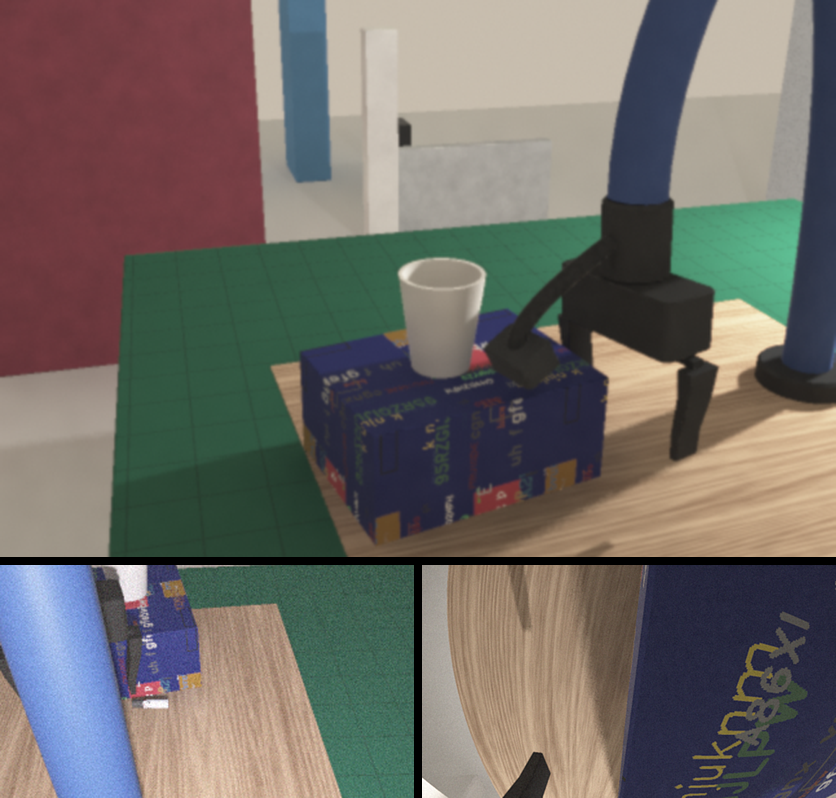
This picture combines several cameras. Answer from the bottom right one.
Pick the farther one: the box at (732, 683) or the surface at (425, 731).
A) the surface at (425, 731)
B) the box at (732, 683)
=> A
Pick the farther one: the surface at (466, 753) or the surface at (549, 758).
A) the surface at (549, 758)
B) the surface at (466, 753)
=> B
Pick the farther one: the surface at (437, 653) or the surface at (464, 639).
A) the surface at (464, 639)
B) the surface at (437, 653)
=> B
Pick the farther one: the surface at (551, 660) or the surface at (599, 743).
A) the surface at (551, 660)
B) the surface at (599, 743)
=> B
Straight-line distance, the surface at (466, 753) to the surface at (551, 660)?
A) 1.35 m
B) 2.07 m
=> B
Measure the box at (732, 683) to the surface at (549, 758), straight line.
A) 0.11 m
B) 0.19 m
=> B
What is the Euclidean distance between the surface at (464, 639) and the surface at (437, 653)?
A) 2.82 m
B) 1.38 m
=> B
